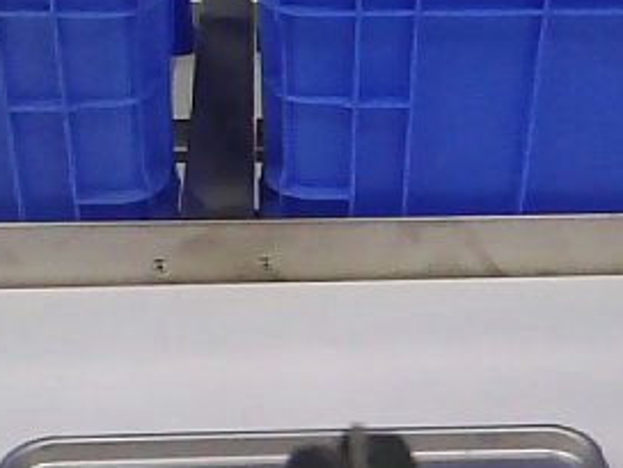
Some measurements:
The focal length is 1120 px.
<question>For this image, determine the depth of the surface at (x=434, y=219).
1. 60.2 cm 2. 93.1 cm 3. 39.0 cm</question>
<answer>1.</answer>
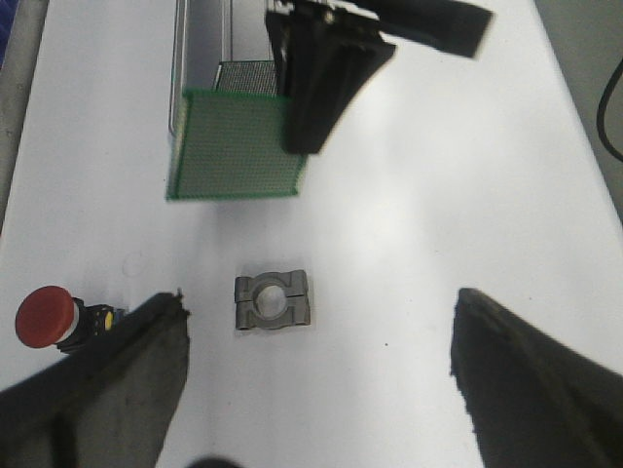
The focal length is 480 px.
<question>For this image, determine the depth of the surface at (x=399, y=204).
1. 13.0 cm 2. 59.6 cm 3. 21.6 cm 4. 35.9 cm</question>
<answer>4.</answer>
